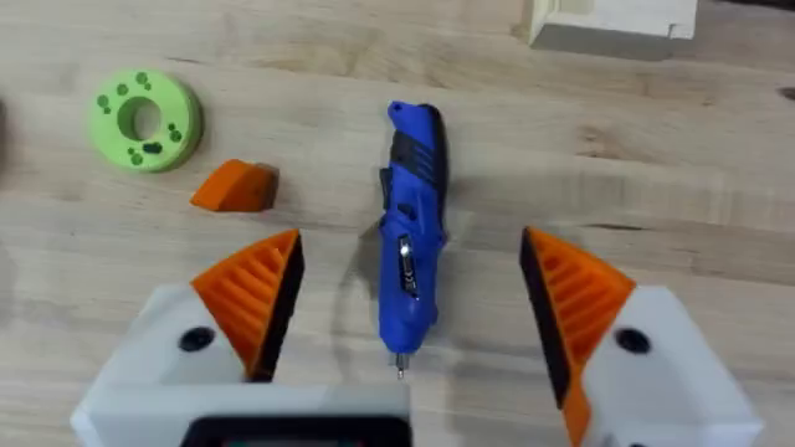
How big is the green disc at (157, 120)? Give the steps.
Physical size ≈ 9.1 cm
Edge pixels: (91, 120), (200, 120)
Size in the image = 200 - 91 = 109 px
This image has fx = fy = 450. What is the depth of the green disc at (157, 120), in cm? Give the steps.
Distance = focal length × physical size / size in the image = 450 × 9.1 / 109 = 37.6 cm
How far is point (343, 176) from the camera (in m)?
0.40
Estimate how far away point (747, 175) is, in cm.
39.0
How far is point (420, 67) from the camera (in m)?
0.40
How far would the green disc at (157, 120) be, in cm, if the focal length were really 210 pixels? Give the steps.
Distance = focal length × physical size / size in the image = 210 × 9.1 / 109 = 17.5 cm
